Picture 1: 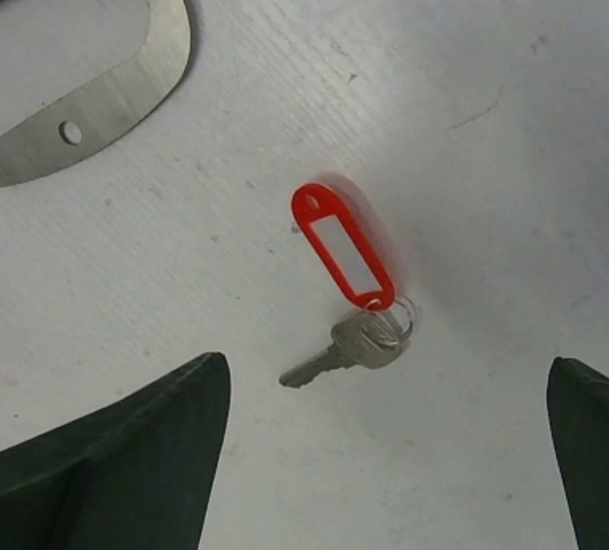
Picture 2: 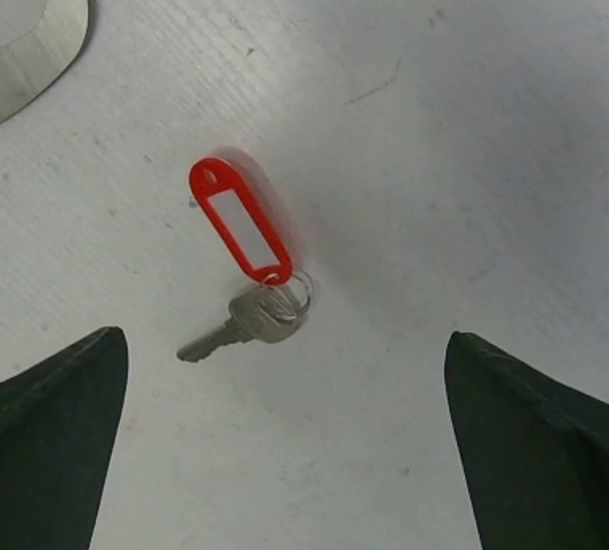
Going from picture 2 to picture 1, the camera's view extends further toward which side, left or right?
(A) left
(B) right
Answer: (A)
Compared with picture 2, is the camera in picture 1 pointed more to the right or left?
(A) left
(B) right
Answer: (A)
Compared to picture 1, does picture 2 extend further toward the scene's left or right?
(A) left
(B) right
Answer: (B)
